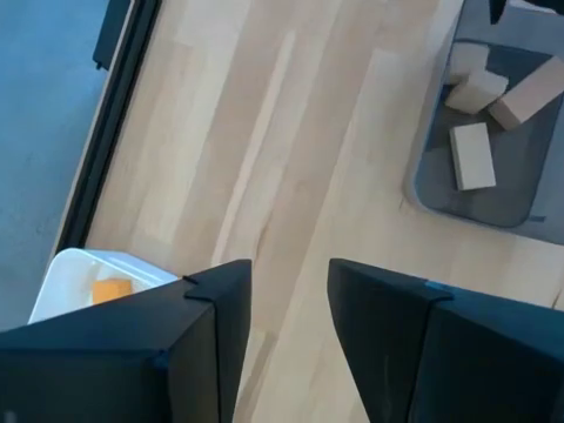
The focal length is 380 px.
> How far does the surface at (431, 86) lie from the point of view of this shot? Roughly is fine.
40 cm.
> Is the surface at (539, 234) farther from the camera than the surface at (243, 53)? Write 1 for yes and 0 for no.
0
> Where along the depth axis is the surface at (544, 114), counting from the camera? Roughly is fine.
39 cm.
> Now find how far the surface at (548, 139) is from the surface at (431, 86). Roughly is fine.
12 cm.
